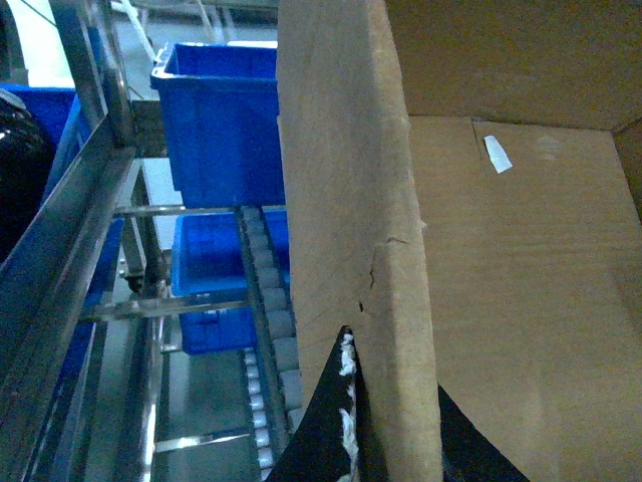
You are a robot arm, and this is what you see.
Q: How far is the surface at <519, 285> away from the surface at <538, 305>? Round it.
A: 2 cm
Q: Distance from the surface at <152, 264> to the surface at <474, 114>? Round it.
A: 102 cm
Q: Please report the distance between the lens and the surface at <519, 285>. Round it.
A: 28 cm
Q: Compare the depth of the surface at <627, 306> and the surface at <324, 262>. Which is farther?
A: The surface at <627, 306>
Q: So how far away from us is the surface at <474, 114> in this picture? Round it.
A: 32 cm
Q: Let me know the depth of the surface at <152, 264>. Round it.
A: 112 cm
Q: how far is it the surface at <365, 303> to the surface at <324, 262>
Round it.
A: 4 cm
